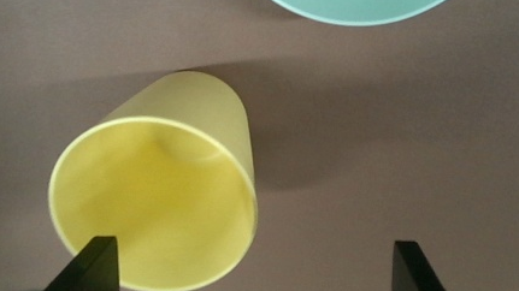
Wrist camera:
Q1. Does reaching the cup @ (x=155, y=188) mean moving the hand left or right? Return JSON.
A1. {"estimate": "left"}

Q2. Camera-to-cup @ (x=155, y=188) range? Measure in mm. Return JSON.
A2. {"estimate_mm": 230}

